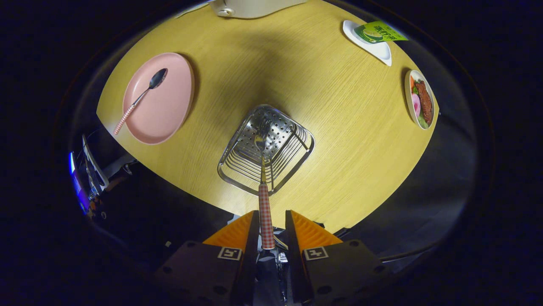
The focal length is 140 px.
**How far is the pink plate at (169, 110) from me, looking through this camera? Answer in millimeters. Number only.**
189

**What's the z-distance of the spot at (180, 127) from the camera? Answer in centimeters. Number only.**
21

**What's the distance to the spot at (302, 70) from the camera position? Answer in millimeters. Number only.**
181

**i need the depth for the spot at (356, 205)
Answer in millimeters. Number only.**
331

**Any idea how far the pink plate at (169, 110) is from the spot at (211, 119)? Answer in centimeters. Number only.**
9

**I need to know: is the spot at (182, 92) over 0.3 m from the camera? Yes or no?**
No

